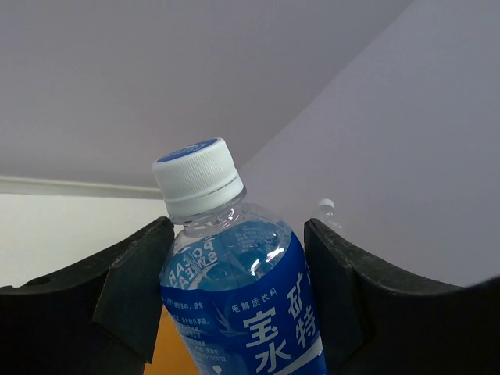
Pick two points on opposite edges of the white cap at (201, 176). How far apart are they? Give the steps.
True span ≈ 2.9 cm
Opposite edges: (162, 191), (233, 165)
Span in the image = √((233 − 162)² + (191 − 165)²) = 76 px
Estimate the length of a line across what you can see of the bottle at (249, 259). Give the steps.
True span ≈ 5.5 cm
Opposite edges: (160, 277), (302, 250)
Span in the image = √((302 − 160)² + (277 − 250)²) = 145 px
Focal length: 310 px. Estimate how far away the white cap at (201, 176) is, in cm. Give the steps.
Distance = focal length × true span ÷ span in the image = 310 × 2.9 ÷ 76 = 11.8 cm
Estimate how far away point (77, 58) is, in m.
0.41
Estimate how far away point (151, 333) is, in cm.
11.5
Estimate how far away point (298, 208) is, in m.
0.69
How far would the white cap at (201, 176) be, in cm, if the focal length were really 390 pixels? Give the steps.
Distance = focal length × true span ÷ span in the image = 390 × 2.9 ÷ 76 = 14.9 cm
